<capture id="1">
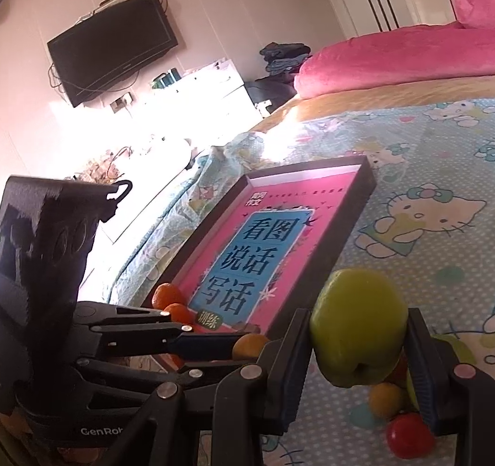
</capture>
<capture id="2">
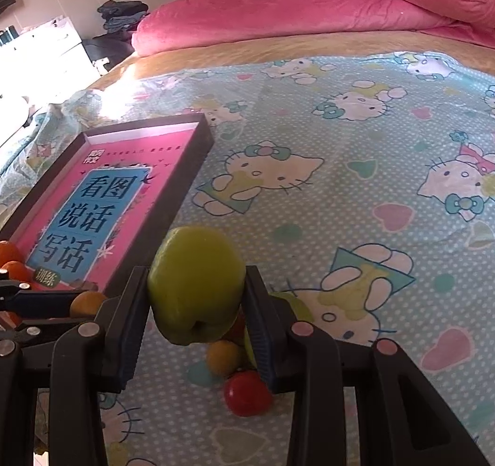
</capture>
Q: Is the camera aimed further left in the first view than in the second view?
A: yes
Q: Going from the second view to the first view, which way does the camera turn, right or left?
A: left
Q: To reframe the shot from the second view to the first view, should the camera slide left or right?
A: left
